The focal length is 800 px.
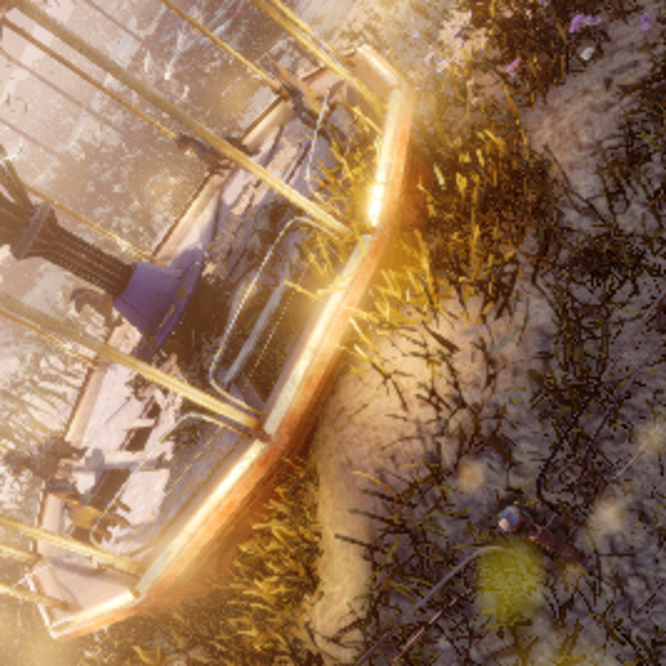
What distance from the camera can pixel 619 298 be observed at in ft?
17.8

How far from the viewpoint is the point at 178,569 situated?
735 cm

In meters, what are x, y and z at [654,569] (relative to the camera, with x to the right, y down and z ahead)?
(1.99, 1.47, 4.58)

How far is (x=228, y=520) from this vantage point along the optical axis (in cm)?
739

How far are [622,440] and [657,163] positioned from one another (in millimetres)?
2241

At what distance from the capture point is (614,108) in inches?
275

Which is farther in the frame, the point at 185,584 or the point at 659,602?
the point at 185,584

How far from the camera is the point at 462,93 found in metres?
9.75

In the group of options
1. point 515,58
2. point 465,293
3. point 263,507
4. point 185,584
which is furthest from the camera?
point 515,58

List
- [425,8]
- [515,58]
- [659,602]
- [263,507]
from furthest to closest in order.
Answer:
[425,8] > [515,58] > [263,507] > [659,602]

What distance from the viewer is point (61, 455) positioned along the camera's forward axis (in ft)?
37.6

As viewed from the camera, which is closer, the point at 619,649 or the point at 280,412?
the point at 619,649

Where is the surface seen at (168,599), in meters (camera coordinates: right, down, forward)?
(-1.73, 2.92, 8.71)

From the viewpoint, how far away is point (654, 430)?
478 centimetres

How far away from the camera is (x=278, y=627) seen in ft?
22.8

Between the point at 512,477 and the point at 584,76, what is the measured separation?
436 cm

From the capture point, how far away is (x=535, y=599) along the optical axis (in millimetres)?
4961

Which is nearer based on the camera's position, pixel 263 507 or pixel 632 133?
pixel 632 133

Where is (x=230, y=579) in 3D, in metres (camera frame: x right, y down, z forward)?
(-0.99, 2.52, 8.07)

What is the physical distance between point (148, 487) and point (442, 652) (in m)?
4.78

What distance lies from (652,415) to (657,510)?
619 millimetres

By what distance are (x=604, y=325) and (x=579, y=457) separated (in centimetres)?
117

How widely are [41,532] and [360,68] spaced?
6318mm
